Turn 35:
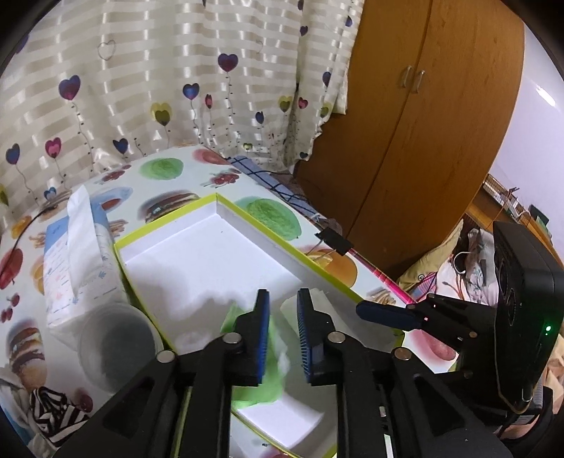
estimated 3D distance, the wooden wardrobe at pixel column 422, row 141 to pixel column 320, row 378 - 34 inches
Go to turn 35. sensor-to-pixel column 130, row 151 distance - 17 inches
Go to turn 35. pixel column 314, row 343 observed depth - 3 inches
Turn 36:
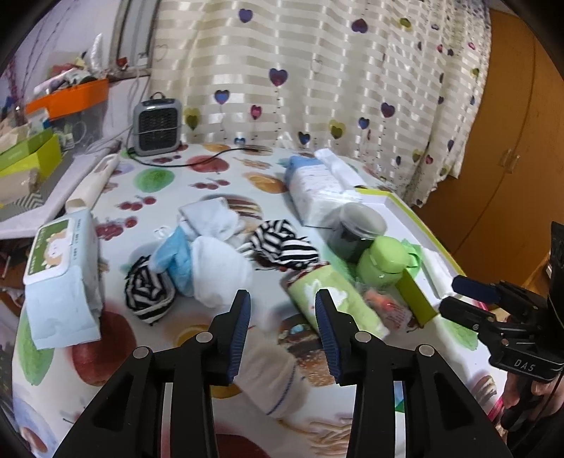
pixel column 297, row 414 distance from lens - 6 inches
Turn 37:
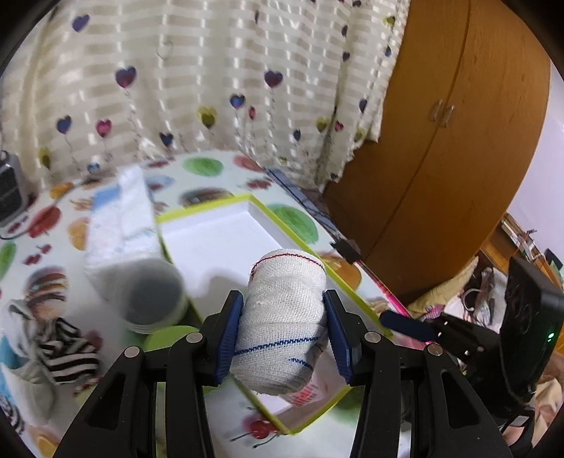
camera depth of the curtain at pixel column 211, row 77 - 18 inches
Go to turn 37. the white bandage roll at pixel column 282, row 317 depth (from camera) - 4 inches
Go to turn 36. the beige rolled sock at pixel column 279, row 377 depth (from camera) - 5 inches
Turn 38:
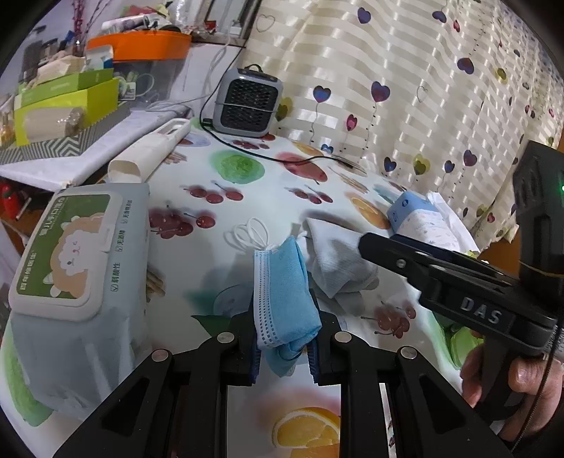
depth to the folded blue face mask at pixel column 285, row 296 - 4 inches
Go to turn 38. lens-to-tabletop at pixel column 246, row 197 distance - 10 inches
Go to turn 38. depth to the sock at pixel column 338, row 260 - 6 inches
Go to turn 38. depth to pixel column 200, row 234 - 8 inches
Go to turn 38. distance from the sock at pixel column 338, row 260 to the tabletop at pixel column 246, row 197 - 6 inches
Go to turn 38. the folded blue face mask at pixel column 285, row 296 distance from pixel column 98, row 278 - 3 inches
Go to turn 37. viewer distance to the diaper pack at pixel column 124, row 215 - 7 inches
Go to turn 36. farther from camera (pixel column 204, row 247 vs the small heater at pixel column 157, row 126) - The small heater at pixel column 157, row 126
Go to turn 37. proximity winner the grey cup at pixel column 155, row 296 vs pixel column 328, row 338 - Pixel column 328, row 338
